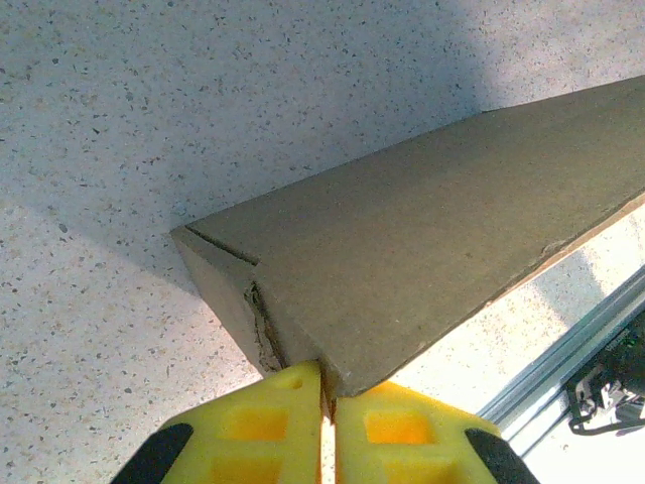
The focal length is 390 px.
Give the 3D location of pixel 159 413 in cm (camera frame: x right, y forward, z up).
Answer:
(-10.4, 24.9, -11.0)

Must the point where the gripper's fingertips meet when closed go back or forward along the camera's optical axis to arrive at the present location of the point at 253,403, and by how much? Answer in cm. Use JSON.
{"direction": "back", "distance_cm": 2.2}

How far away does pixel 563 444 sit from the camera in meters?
0.45

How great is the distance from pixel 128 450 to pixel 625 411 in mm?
550

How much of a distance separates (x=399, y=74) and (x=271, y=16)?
10.9cm

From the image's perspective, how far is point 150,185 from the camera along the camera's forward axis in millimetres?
238

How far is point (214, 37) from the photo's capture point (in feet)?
0.82

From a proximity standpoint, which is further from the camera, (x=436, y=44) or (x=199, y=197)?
(x=436, y=44)

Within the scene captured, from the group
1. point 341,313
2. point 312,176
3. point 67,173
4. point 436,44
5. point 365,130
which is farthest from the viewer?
point 436,44

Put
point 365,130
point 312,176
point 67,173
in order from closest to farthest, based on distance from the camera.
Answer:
point 67,173, point 312,176, point 365,130

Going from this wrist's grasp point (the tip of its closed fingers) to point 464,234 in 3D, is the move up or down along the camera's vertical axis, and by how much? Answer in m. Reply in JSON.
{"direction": "up", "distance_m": 0.036}

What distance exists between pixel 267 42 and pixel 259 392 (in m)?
0.25

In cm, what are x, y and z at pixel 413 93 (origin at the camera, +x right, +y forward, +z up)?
(7.5, 31.9, 12.1)

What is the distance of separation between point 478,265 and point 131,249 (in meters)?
0.21

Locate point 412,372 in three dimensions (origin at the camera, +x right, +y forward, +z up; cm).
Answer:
(7.8, 33.8, -11.3)

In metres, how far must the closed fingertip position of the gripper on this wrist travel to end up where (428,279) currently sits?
0.04

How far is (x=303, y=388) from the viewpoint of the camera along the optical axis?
7.7 cm

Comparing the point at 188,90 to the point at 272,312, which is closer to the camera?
the point at 272,312

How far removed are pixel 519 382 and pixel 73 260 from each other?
0.41m

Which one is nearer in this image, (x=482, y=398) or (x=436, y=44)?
(x=436, y=44)

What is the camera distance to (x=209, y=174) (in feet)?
0.83

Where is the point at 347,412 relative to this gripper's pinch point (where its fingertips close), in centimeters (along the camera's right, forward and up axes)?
(0.3, -2.5, 0.5)

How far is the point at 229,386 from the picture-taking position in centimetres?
26.8

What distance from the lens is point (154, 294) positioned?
24.4 centimetres

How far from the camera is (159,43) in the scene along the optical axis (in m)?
0.23

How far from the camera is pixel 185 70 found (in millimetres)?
243

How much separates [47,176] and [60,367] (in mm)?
109
